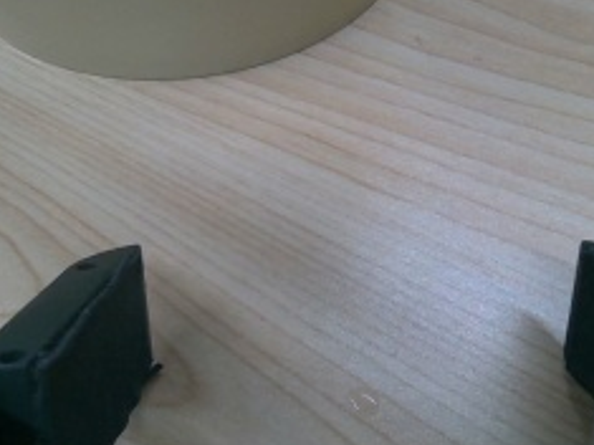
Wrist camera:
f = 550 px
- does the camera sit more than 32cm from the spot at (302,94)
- no
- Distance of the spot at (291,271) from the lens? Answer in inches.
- about 4.4in
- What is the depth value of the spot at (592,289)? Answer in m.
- about 0.082m
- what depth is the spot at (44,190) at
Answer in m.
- about 0.122m
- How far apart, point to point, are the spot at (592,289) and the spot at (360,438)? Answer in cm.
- about 4.5cm
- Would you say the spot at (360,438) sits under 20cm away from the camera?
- yes
